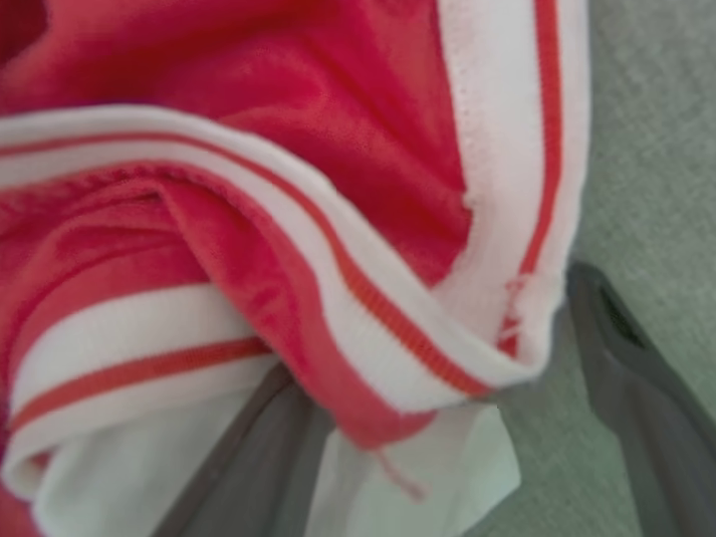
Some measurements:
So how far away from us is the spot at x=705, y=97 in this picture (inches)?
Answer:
Around 2.6 in.
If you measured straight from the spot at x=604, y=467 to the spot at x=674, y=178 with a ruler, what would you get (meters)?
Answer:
Roughly 0.059 m in a straight line.
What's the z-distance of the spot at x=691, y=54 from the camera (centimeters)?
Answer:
Maybe 6.5 cm.
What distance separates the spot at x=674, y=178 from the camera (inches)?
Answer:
Approximately 2.8 in.
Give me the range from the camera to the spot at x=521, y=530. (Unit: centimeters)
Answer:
10.0 cm or so.
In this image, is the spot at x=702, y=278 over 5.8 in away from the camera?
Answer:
nope
